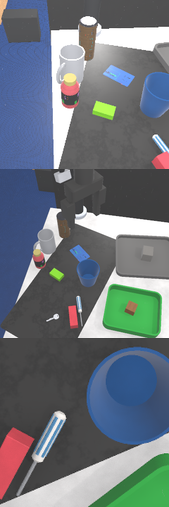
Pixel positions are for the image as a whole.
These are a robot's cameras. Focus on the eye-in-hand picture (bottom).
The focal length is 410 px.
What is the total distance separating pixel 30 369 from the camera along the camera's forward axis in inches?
18.75

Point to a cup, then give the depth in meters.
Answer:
(135, 395), 0.472 meters

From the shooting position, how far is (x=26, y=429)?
49.5 cm

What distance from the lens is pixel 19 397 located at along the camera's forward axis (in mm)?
485

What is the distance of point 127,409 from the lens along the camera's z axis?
0.466 m

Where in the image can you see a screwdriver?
(45, 443)

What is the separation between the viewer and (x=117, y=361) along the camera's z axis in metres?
0.464
